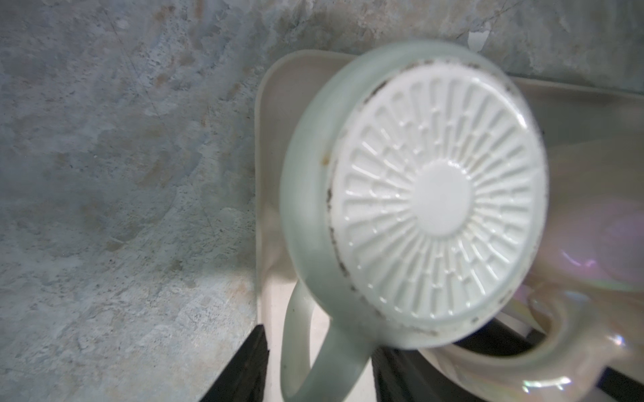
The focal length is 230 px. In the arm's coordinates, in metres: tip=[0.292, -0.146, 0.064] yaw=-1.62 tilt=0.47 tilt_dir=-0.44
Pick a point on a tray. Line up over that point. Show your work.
Tray: at (278, 104)
Where the gripper would land: (318, 333)
Gap right in the image ~ -0.014 m
Gap up in the image ~ 0.107 m
Image right, in the arm's axes = (cos(yaw), sin(yaw)) = (cos(-1.62), sin(-1.62)) = (-0.049, -0.999)
Image up, in the arm's axes = (-sin(yaw), cos(yaw)) = (0.999, -0.049)
Move = gap right * image right + gap up * image up = -0.014 * (-0.049, -0.999) + 0.107 * (0.999, -0.049) = (0.108, 0.009) m
Target = tip + move = (0.292, -0.146) + (0.108, 0.009) = (0.400, -0.137) m
Length of the move = sqrt(0.108**2 + 0.009**2) = 0.108 m
Lined up already (within 0.02 m)? 0.108 >= 0.02, so no
